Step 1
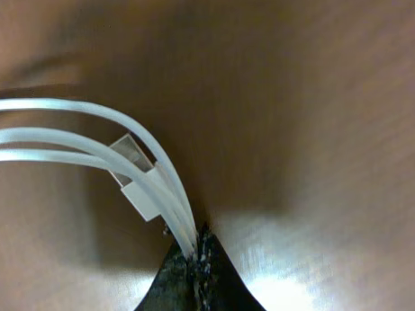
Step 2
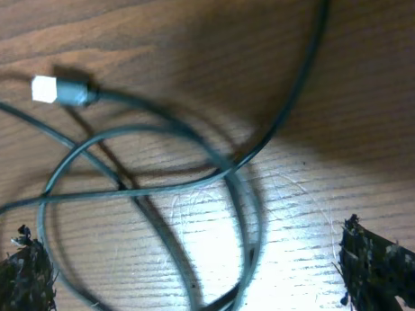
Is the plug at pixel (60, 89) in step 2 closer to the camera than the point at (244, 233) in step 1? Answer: No.
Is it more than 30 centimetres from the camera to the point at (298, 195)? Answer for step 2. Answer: No.
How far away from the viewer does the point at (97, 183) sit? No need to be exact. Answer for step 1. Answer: About 9 centimetres.
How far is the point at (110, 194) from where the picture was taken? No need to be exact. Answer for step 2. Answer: About 17 centimetres.
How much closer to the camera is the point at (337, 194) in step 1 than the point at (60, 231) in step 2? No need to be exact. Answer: 8 centimetres.
